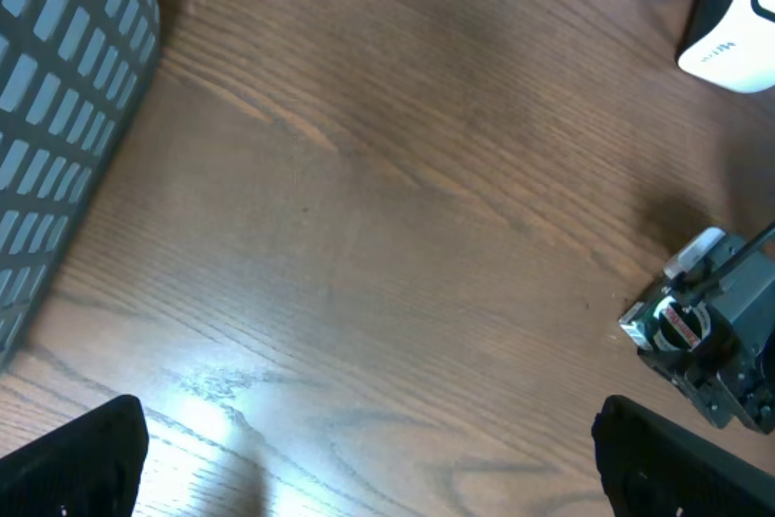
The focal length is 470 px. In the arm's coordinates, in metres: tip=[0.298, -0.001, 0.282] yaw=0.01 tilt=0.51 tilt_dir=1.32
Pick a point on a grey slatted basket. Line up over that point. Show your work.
Grey slatted basket: at (29, 69)
Spot straight below the gripper: (314, 312)
Gap right in the image ≈ -0.137 m
Gap up in the image ≈ 0.123 m
Image right, in the arm's axes = (cos(yaw), sin(yaw)) = (cos(0.01), sin(0.01)) = (1.000, 0.010)
Image up, in the arm's axes = (-sin(yaw), cos(yaw)) = (-0.010, 1.000)
Move = gap right × image right + gap up × image up = -0.137 × (1.000, 0.010) + 0.123 × (-0.010, 1.000) = (-0.138, 0.122) m
New position = tip + move = (0.298, -0.001) + (-0.138, 0.122) = (0.160, 0.121) m
Length of the move = √((-0.138)² + 0.122²) = 0.184 m
Lined up before the move (within 0.02 m)? 0.184 ≥ 0.02, so no
